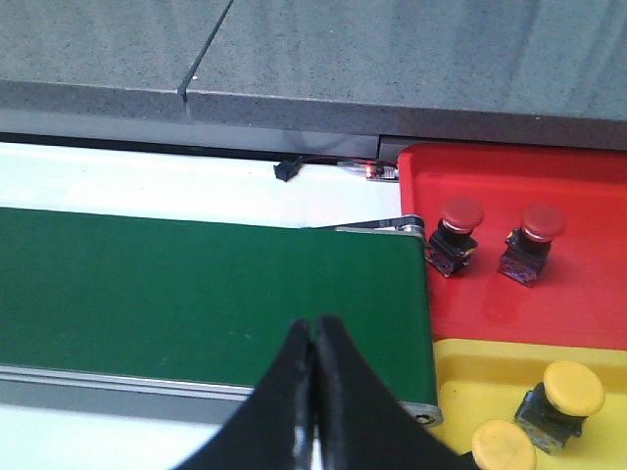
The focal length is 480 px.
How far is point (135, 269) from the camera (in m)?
0.395
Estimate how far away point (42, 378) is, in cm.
34.1
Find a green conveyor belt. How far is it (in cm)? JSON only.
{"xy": [108, 294], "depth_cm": 37.9}
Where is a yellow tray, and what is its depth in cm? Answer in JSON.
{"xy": [484, 376], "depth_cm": 39.6}
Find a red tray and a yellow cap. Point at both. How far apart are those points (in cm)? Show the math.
Red tray: pixel (575, 305), depth ≈ 45.1 cm
Yellow cap: pixel (573, 387), depth ≈ 31.9 cm
Gap in the image plane ≈ 7.9 cm
Depth gap = 45.1 - 31.9 = 13.2 cm
Distance = √(gap in the image plane² + depth gap²) = √(7.9² + 13.2²) = 15.4 cm
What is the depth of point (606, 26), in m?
0.651
